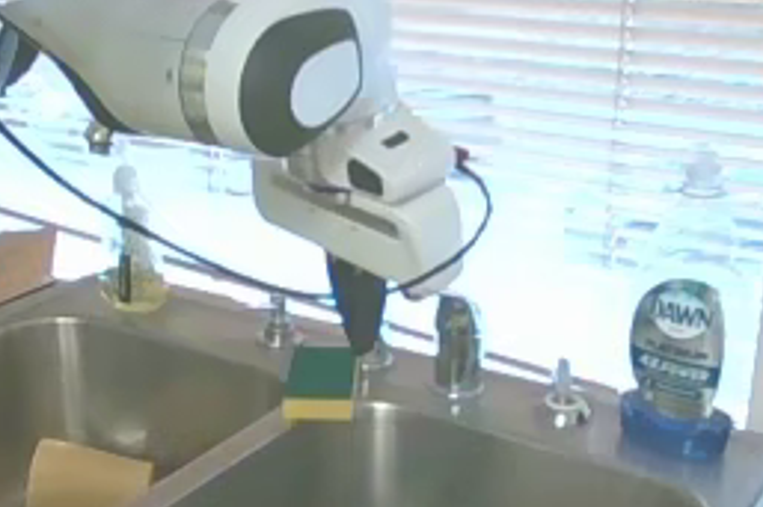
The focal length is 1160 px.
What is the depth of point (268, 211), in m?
0.922
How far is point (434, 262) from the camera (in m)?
0.800
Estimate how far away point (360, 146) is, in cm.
78.6
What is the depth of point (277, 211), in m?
0.911
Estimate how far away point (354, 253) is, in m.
0.855
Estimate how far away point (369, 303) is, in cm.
89.9
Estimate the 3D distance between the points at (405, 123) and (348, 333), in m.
0.191
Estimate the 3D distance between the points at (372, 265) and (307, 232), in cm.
7.4
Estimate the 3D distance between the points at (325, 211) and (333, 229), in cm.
1.5
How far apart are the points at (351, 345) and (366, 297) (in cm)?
5.7
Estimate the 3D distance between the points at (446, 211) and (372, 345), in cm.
17.0
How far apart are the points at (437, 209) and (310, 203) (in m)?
0.120
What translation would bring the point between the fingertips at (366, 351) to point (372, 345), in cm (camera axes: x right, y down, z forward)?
0.4, -0.5, -0.9
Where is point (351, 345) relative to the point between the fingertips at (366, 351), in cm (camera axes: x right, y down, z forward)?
-1.2, -0.5, -0.9
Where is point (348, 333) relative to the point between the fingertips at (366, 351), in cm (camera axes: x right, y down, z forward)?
-1.5, -1.4, -1.4
